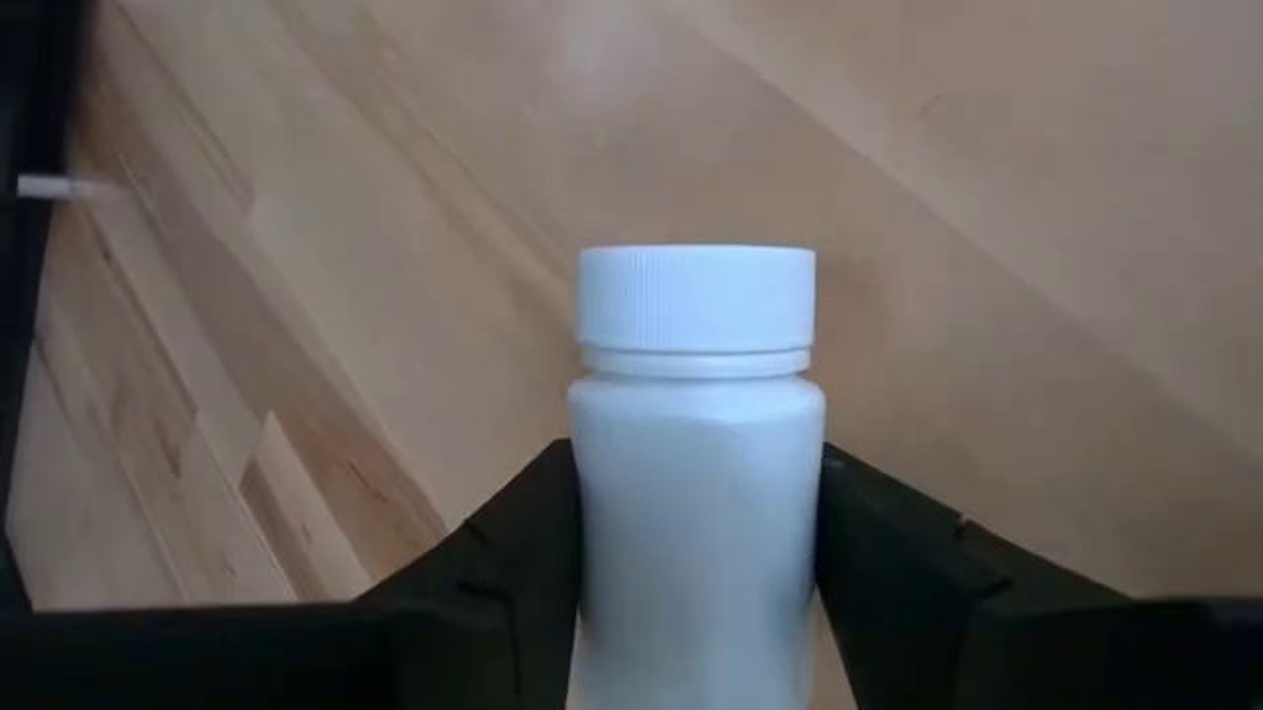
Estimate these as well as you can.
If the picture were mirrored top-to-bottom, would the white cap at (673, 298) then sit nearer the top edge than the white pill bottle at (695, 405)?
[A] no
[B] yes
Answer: [A]
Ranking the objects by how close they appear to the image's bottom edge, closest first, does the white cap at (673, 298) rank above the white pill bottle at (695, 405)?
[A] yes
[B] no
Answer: [B]
